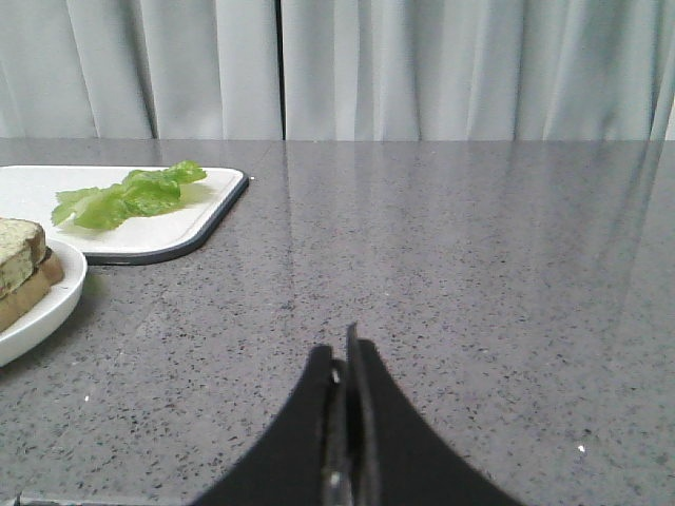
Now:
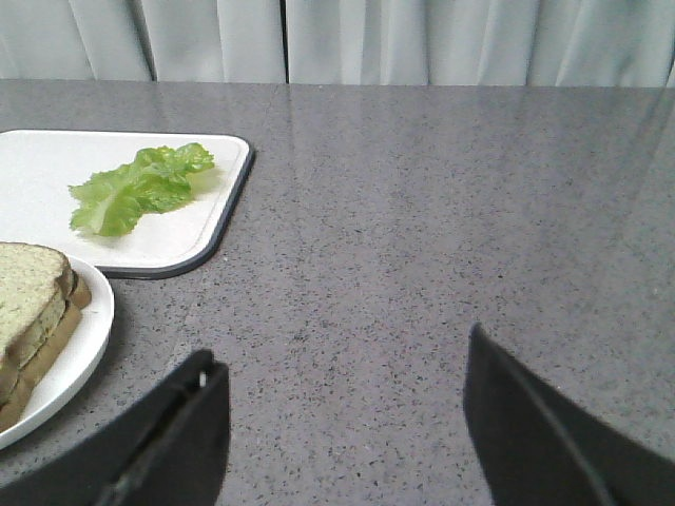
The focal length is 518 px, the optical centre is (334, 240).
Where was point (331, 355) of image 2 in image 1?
[322, 320]
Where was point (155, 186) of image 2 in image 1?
[145, 194]
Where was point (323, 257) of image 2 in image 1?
[315, 249]
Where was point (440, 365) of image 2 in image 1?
[443, 327]
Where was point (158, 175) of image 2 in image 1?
[149, 180]
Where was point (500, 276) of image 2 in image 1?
[503, 261]
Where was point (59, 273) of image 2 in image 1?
[31, 236]
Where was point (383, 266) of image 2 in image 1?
[378, 255]
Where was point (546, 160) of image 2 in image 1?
[541, 185]
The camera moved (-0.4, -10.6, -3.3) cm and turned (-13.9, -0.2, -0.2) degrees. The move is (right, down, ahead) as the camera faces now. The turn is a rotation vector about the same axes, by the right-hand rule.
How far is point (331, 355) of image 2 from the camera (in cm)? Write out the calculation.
In image 1: (322, 320)
Lens distortion: small
Corrected for the turn = (322, 320) rotated by (13.9, 0.2, 0.2) degrees = (324, 194)
Shift in y = 194 - 355 = -161 px
Pixels from centre = 194 - 240 = -46 px
Depth = (focal length * move down - pixels from centre * move ahead) / shift = (518 * (-10.6) - (-46) * (-3.3)) / (-161) = (-5490.8 - 151.8) / (-161) = -5642.6 / (-161) = 35.0 cm
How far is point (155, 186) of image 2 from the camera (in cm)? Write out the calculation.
In image 1: (145, 194)
Lens distortion: small
Corrected for the turn = (145, 194) rotated by (13.9, 0.2, 0.2) degrees = (137, 61)
Shift in y = 61 - 186 = -125 px
Pixels from centre = 61 - 240 = -179 px
Depth = (focal length * move down - pixels from centre * move ahead) / shift = (518 * (-10.6) - (-179) * (-3.3)) / (-125) = (-5490.8 - 590.7) / (-125) = -6081.5 / (-125) = 48.7 cm
